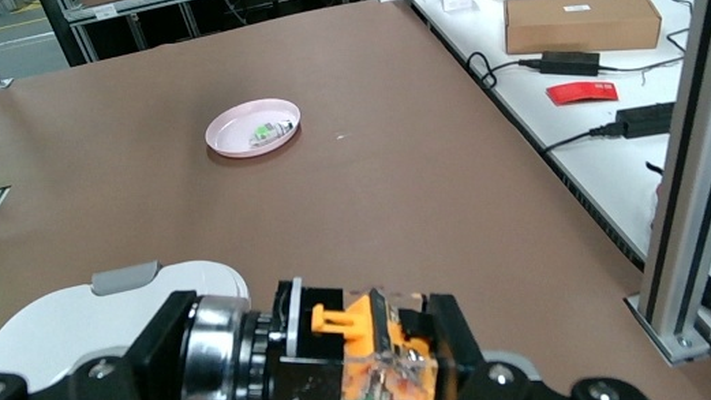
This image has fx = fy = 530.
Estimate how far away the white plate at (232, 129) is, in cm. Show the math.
True size ≈ 18.1 cm
Edges: (206, 140), (299, 117)
Size in pixels = √((299 - 206)² + (140 - 117)²) = 96 px
Depth = focal length · true size / size in pixels = 530 · 18.1 / 96 = 99.9 cm
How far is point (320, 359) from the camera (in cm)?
12.4
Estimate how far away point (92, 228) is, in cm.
85.5
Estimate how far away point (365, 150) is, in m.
0.914
